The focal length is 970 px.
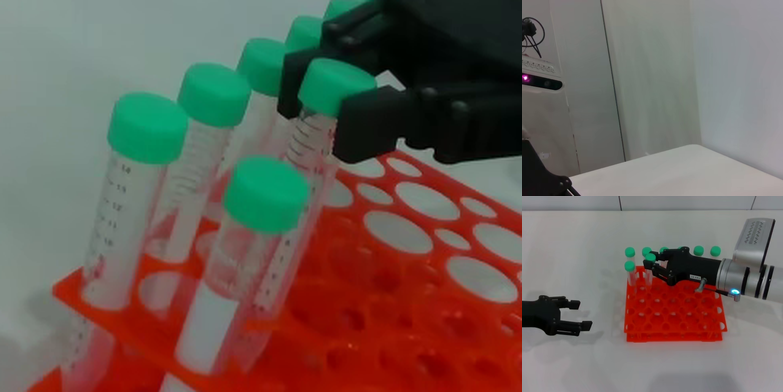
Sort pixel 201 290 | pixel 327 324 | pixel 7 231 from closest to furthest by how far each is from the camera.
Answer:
pixel 201 290 < pixel 327 324 < pixel 7 231

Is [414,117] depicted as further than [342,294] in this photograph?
No

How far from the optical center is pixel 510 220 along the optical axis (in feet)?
1.413

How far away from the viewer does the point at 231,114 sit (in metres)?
0.292

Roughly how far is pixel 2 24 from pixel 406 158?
241mm

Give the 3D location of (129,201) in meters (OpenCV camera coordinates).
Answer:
(-0.037, 0.001, 0.270)

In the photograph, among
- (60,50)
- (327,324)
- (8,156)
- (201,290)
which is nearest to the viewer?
(201,290)

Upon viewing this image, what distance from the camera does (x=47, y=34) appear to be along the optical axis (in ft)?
1.804

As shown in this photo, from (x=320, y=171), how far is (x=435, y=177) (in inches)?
5.95

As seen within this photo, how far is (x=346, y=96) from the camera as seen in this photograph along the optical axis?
10.86 inches

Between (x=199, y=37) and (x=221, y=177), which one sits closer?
(x=221, y=177)

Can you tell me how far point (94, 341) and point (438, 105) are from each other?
0.412 feet

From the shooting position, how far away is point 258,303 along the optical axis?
0.298 m

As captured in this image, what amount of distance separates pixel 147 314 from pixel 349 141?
81 millimetres

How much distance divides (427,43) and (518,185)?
1.023 feet

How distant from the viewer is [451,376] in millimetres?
333

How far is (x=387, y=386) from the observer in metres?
0.305

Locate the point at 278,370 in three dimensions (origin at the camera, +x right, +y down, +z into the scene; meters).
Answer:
(0.005, 0.054, 0.297)

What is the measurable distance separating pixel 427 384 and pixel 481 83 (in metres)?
0.104

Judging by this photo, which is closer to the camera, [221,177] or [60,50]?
[221,177]

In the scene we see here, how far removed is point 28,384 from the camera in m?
0.324

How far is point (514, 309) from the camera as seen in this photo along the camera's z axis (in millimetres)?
379

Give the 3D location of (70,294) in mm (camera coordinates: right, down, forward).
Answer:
(-58, 30, 290)
